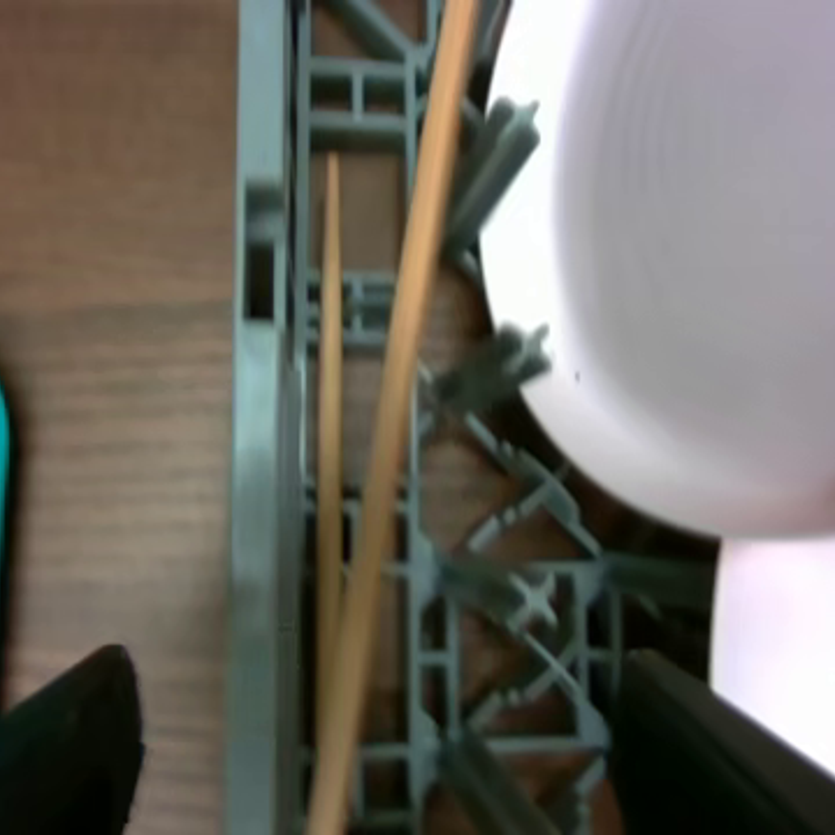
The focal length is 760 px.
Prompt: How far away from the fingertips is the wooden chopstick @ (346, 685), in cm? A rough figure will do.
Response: Around 12 cm.

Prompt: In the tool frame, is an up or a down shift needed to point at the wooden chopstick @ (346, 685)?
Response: Down.

